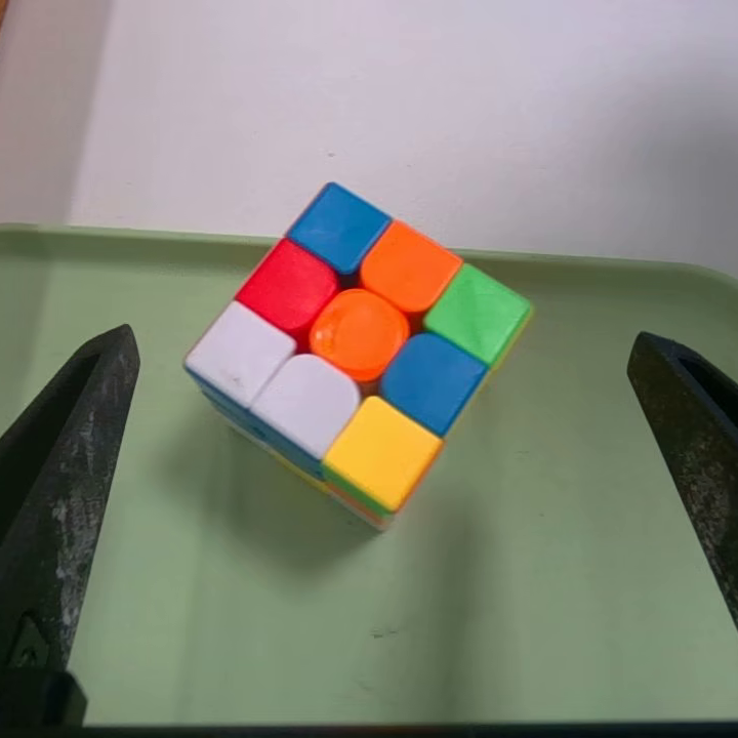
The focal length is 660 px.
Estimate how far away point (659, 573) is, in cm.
17.8
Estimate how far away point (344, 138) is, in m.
0.227
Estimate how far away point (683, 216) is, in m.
0.214
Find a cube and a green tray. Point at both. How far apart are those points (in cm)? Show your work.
Cube: at (354, 346), depth: about 14.1 cm
Green tray: at (526, 608), depth: about 17.7 cm
Offset across the image: about 8.3 cm
Depth offset = 17.7 - 14.1 = 3.6 cm
Total distance = sqrt(offset across the image^2 + depth offset^2) = sqrt(8.3^2 + 3.6^2) = 9.0 cm
